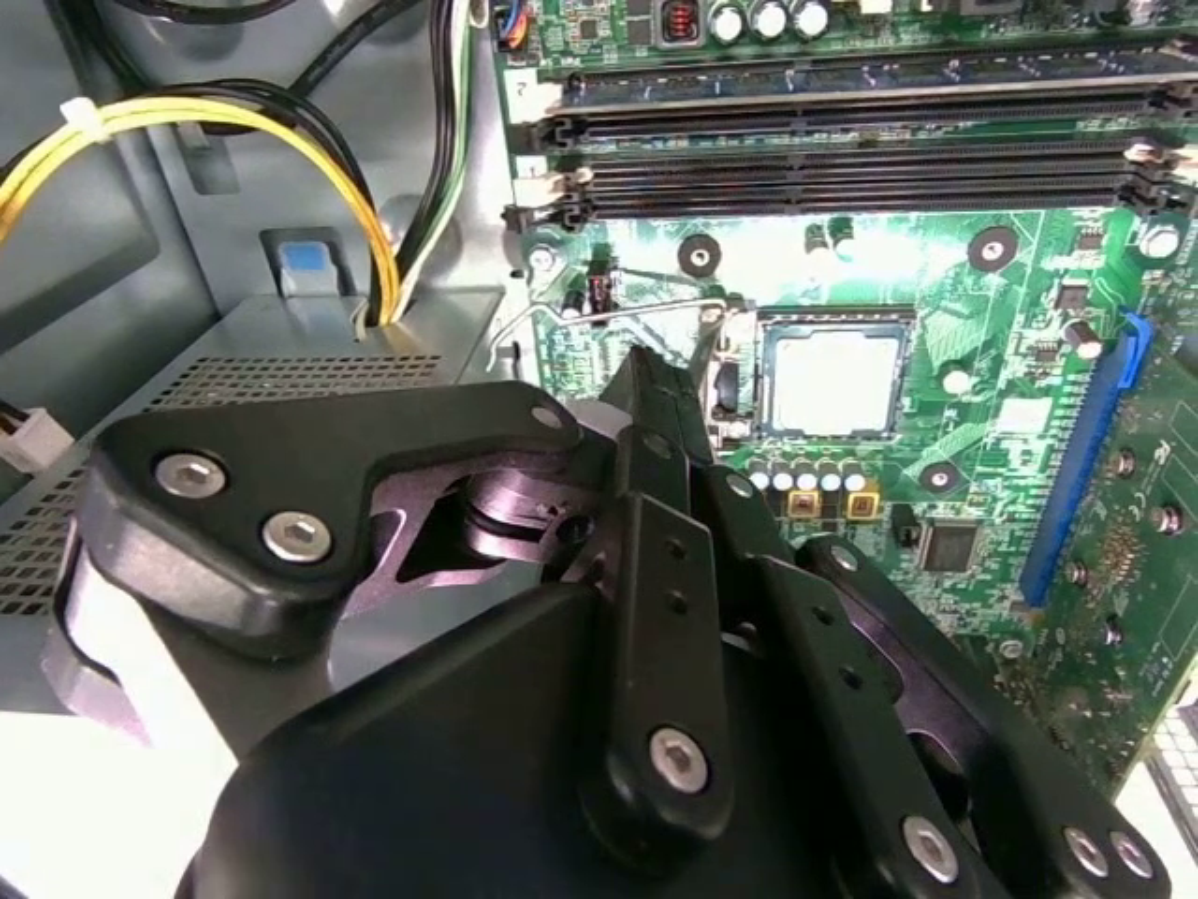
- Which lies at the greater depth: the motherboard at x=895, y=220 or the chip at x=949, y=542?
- The chip is further.
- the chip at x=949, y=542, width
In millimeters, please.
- I'd put it at 16mm.
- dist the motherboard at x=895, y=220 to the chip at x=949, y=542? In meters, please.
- Straight line: 0.114m.
